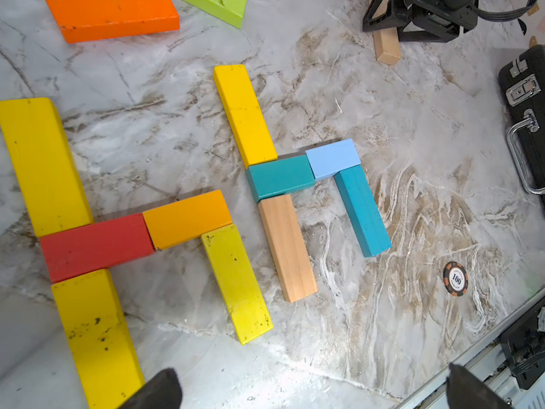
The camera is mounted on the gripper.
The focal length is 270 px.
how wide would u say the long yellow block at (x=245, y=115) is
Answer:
0.032 m.
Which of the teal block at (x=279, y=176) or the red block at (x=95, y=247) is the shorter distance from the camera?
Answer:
The red block.
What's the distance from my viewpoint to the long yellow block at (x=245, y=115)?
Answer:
0.248 m.
